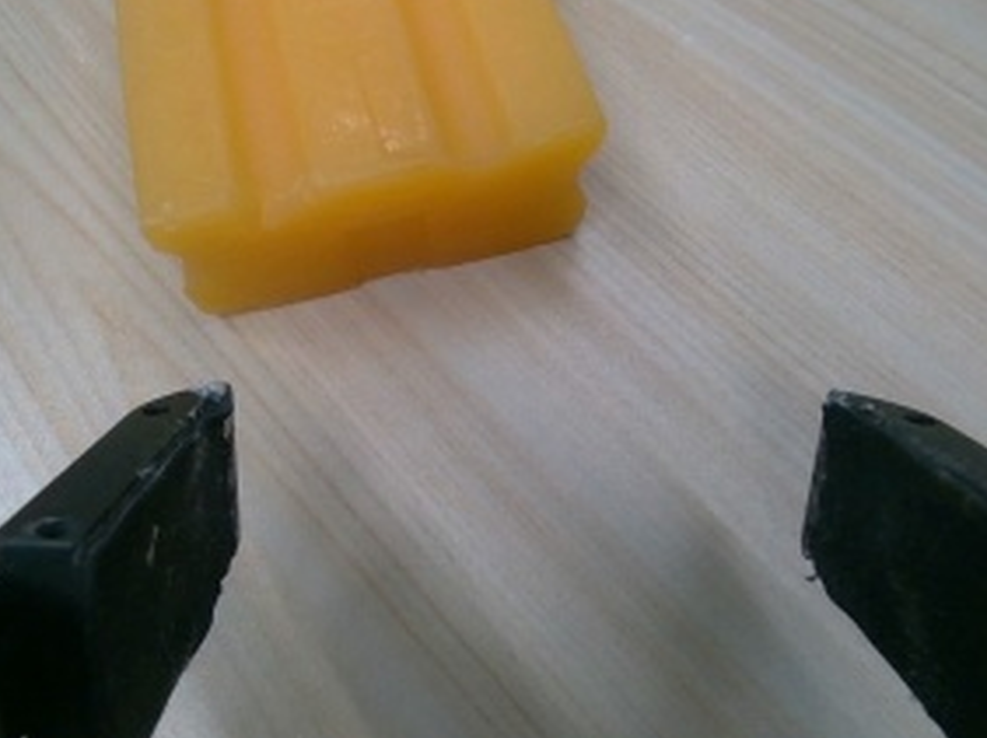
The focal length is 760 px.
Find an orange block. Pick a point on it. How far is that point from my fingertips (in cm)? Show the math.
Where the fingertips would meet: at (506, 414), depth ~ 11.2 cm
Orange block: at (344, 99), depth ~ 11.7 cm
Forward = object depth - fingertip depth = 11.7 - 11.2 = 0.5 cm
Right of the fingertips ~ -2.5 cm
Down from the fingertips ~ -4.8 cm
Distance = sqrt(forward**2 + right**2 + down**2) = sqrt(0.5**2 + (-2.5)**2 + (-4.8)**2) = 5.4 cm
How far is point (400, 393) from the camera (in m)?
0.130
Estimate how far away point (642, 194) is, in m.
0.142
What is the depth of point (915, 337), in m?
0.129
